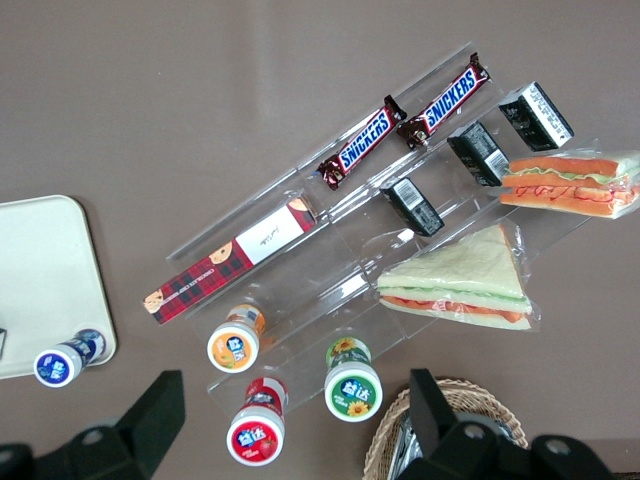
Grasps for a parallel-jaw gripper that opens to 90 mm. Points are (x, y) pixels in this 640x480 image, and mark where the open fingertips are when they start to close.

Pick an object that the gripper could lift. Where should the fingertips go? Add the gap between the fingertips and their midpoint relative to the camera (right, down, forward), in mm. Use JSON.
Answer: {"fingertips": [[209, 323], [267, 354]], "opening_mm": 77, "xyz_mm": [-100, 116, 450]}

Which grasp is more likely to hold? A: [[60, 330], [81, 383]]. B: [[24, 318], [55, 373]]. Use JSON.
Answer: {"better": "A", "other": "finger_hits_object"}

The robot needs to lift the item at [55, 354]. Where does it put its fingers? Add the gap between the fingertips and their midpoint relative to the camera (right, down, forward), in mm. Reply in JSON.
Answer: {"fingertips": [[51, 338], [84, 379]], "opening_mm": 75, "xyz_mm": [-366, 170, 546]}

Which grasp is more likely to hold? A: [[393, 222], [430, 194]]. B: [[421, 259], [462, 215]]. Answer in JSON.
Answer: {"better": "A", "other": "slips"}

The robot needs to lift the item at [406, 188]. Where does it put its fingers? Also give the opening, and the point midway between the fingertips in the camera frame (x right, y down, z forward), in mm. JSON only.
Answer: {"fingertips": [[392, 220], [427, 191]], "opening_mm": 53, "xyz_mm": [101, -41, 456]}

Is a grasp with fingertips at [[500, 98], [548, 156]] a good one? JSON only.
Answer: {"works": true}

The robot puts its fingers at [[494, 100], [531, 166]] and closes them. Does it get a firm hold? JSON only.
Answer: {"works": false, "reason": "slips"}

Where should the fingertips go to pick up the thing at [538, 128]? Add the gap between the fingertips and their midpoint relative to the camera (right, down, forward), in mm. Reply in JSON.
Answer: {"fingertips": [[514, 147], [557, 102]], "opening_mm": 68, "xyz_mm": [245, -134, 442]}

